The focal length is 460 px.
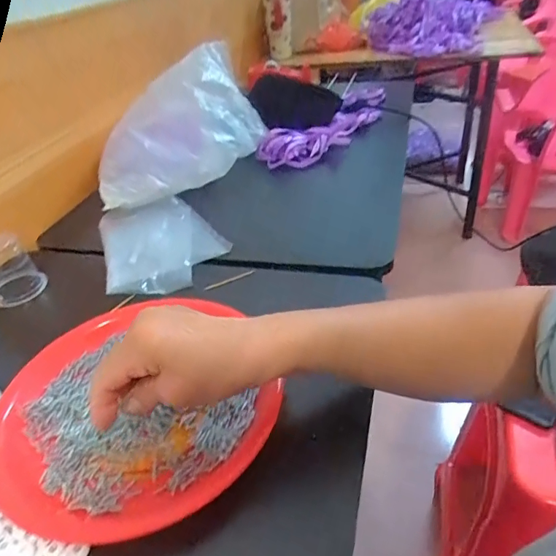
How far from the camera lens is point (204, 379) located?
0.30m

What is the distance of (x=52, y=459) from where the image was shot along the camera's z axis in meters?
0.35

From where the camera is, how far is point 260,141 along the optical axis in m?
0.80

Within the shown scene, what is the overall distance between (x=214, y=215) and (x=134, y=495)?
2.083 feet

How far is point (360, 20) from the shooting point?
140.4 cm

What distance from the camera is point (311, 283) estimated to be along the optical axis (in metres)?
0.54

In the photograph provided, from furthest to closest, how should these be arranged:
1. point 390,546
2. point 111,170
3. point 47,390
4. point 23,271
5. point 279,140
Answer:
point 390,546
point 279,140
point 111,170
point 23,271
point 47,390

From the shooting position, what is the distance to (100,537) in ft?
0.95

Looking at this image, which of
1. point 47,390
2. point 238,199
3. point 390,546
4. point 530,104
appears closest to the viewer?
point 47,390

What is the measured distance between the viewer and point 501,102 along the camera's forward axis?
1630mm

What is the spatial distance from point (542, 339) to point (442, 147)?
227.7cm

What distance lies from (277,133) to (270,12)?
75.6cm

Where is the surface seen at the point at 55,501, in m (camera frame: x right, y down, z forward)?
(-0.156, 0.157, 0.326)

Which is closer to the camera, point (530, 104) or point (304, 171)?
point (304, 171)

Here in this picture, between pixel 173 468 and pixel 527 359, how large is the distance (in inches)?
10.61

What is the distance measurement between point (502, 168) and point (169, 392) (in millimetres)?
2043

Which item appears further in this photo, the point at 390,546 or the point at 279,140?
the point at 390,546

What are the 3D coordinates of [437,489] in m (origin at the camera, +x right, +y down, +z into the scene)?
(0.372, 0.494, 1.082)

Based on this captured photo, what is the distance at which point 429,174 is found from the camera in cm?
204.8

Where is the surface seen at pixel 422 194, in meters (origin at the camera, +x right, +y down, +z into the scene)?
(0.632, -0.365, 2.024)

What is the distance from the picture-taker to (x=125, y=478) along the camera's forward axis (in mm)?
343

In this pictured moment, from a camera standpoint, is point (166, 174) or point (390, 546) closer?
point (166, 174)

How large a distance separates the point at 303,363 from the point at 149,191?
0.43 metres
